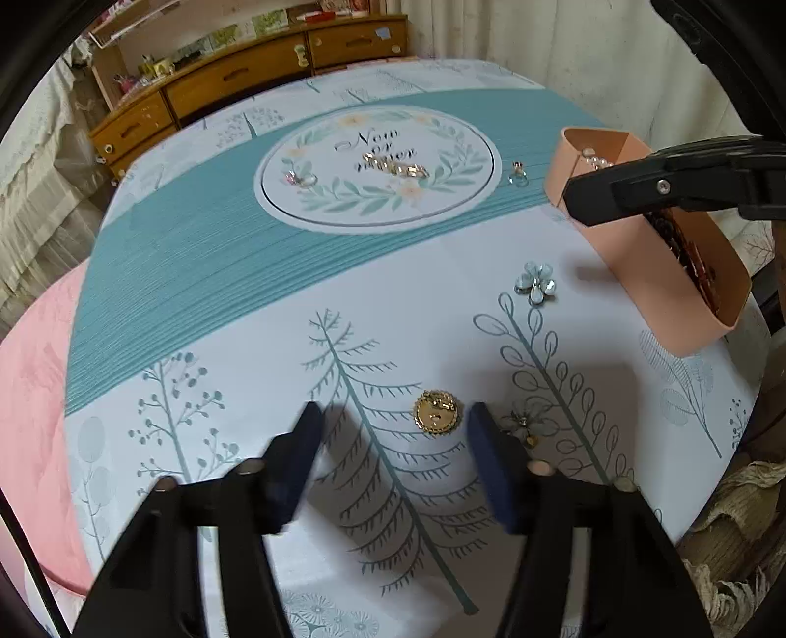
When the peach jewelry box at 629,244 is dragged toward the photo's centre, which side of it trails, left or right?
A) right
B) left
A)
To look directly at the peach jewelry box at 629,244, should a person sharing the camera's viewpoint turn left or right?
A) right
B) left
A)
